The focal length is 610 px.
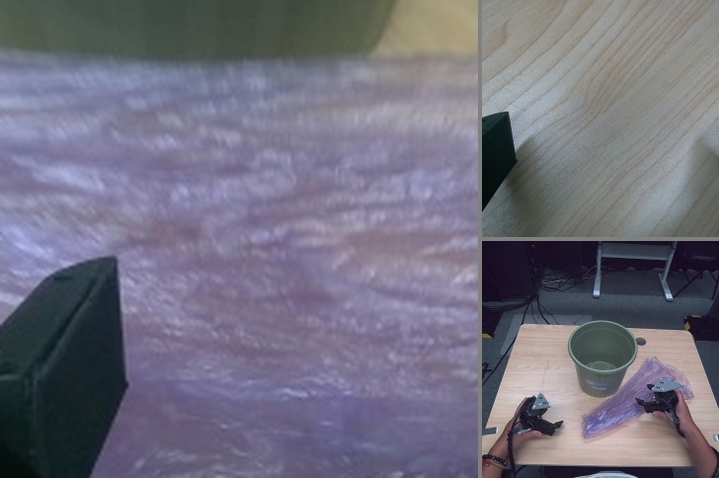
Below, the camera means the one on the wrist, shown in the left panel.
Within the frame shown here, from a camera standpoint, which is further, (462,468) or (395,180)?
(395,180)

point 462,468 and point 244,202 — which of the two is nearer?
point 462,468

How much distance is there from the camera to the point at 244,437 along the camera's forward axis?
122mm

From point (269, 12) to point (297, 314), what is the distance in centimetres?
8.0

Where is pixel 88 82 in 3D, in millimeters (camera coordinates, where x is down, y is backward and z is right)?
(-45, -179, -43)

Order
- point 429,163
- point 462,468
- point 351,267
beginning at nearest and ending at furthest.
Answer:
point 462,468, point 351,267, point 429,163

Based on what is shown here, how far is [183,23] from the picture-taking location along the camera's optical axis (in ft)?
0.52

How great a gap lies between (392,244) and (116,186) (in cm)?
7.2

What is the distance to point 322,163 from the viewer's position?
0.17 m

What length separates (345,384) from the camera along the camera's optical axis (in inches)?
5.15

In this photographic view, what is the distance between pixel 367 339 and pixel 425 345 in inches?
0.54

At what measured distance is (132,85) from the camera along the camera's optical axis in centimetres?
17.9

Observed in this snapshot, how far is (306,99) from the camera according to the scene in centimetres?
18.2

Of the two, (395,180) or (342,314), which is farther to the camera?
(395,180)

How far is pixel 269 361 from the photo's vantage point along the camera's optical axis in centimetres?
13.3

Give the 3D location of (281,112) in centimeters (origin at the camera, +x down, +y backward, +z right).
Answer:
(-3.7, -17.8, 1.3)

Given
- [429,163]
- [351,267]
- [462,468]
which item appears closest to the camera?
[462,468]

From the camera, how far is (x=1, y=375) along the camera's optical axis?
6.6cm

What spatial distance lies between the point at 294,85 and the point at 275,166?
3.4 centimetres

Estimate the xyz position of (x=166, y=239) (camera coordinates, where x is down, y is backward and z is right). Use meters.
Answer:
(0.000, -0.150, -0.017)

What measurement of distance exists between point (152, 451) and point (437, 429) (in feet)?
0.19

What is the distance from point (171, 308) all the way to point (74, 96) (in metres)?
0.07

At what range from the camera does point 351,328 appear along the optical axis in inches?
5.47
